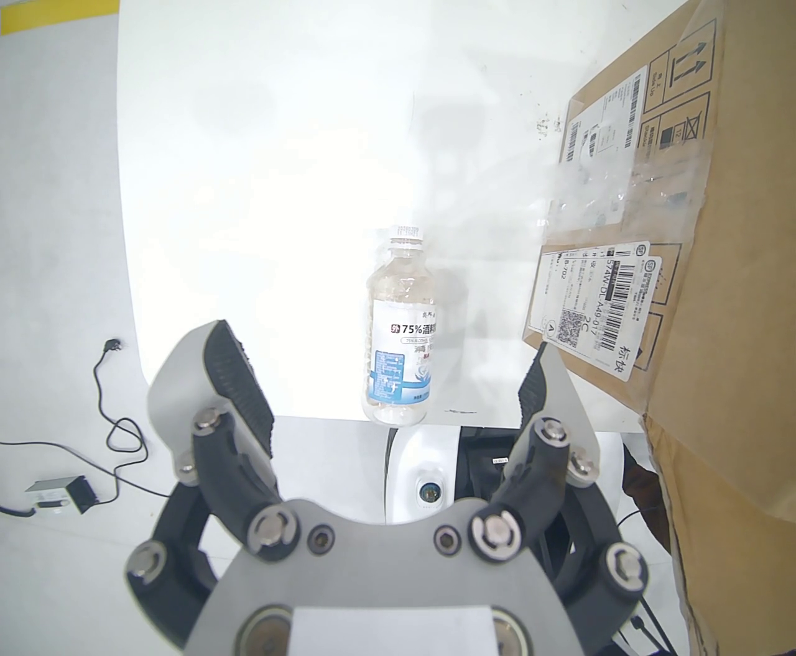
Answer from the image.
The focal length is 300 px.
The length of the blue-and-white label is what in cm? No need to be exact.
9 cm
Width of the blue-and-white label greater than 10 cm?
no
